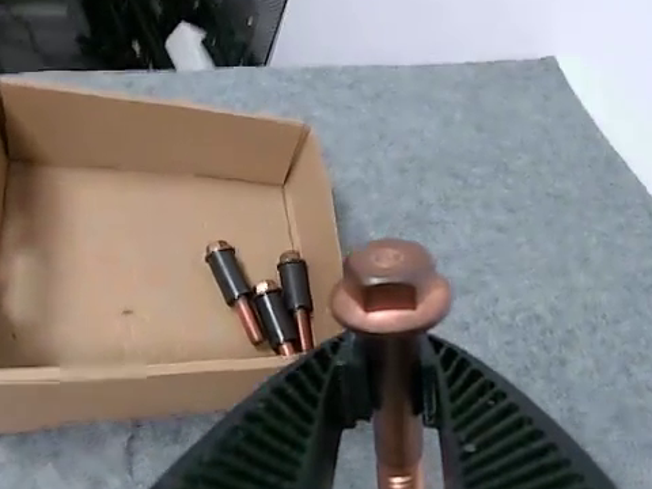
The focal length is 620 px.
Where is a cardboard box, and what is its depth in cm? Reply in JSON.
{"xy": [117, 186], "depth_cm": 46.9}
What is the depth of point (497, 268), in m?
0.549
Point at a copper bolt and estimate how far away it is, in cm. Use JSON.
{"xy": [391, 295], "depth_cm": 11.5}
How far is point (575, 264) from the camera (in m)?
0.582
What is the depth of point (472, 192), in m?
0.602
